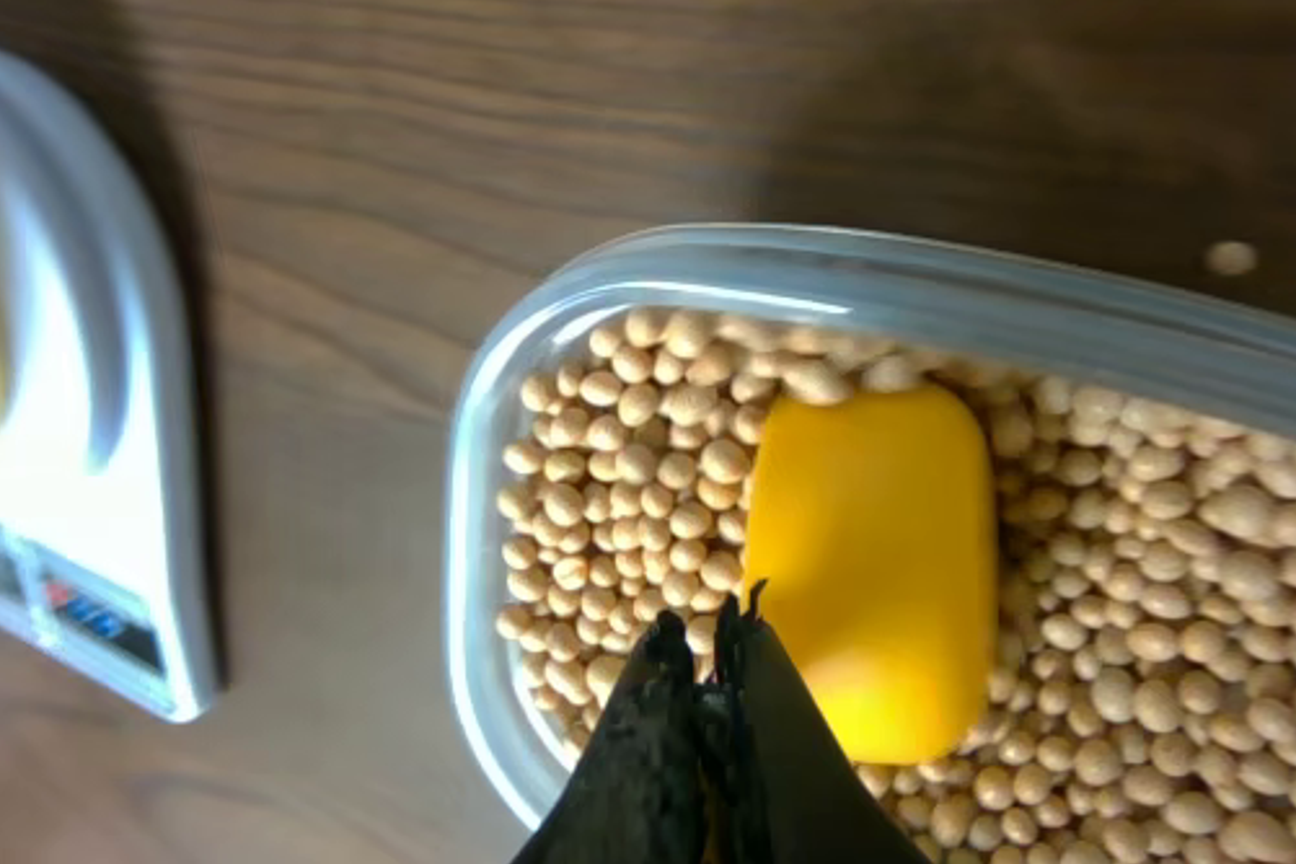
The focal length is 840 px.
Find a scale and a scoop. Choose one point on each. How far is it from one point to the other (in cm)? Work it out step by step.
Scale: pixel (53, 531), depth ≈ 28.9 cm
Scoop: pixel (870, 523), depth ≈ 12.1 cm
Gap across the image ≈ 24.7 cm
Depth gap = 28.9 - 12.1 = 16.8 cm
Distance = sqrt(gap across the image^2 + depth gap^2) = sqrt(24.7^2 + 16.8^2) = 29.9 cm
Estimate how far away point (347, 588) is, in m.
0.270
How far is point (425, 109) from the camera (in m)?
0.208
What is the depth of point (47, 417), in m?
0.245
